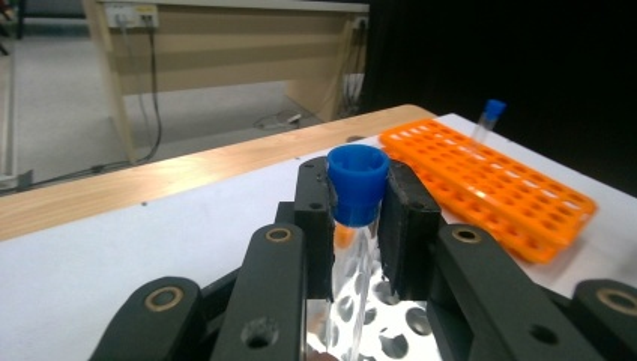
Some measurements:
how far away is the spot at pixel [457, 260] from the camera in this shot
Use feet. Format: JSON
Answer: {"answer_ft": 0.2}
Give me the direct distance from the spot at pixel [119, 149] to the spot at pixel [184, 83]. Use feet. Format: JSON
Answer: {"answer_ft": 1.6}
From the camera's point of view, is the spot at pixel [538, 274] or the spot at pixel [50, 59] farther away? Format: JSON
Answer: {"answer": "spot at pixel [50, 59]"}
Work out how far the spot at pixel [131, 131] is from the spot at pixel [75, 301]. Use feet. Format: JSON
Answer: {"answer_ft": 4.8}
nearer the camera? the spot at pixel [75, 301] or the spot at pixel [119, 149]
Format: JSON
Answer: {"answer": "spot at pixel [75, 301]"}
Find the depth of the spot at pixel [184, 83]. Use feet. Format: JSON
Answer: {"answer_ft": 4.8}
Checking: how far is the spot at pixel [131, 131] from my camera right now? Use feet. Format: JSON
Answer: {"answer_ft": 4.9}
